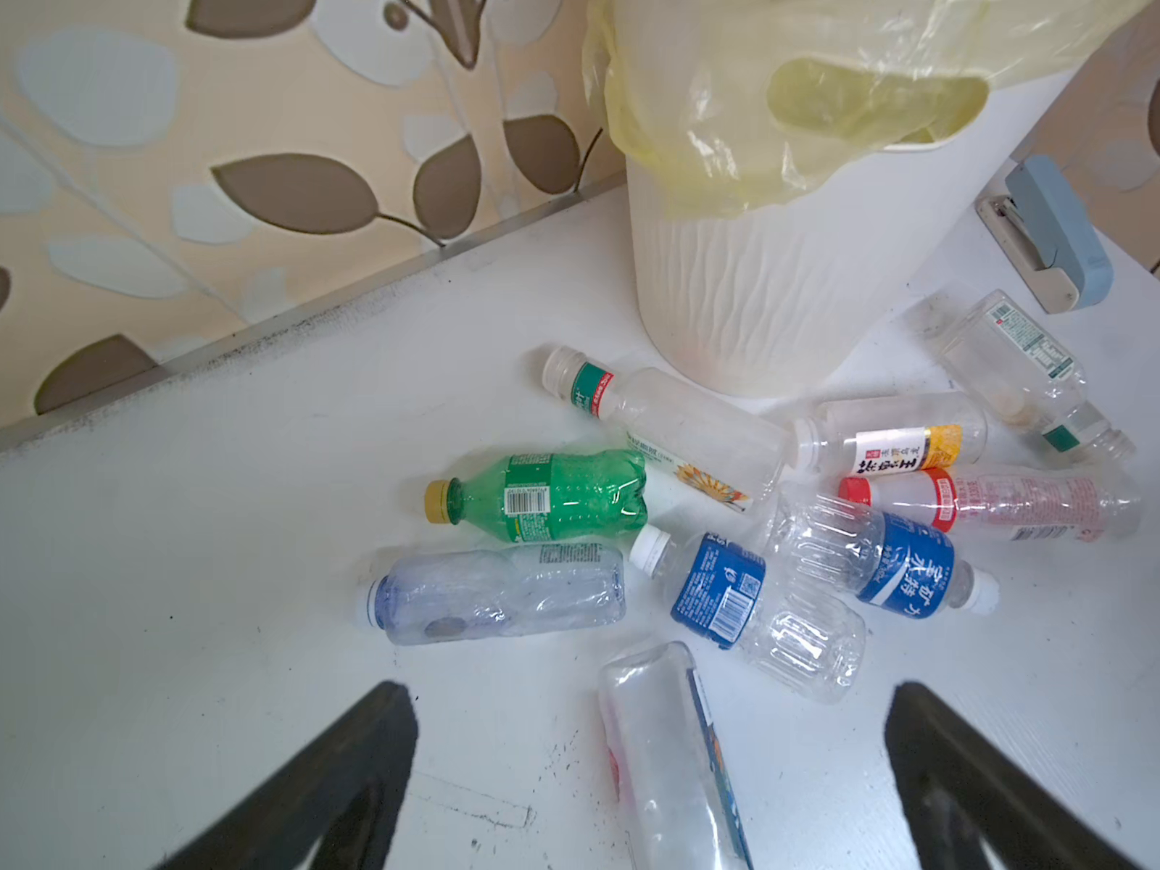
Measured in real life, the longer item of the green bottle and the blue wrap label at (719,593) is the green bottle.
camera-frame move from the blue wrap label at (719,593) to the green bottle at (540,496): 12.1 centimeters left, 5.5 centimeters up and 2.6 centimeters forward
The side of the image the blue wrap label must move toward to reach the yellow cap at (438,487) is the left.
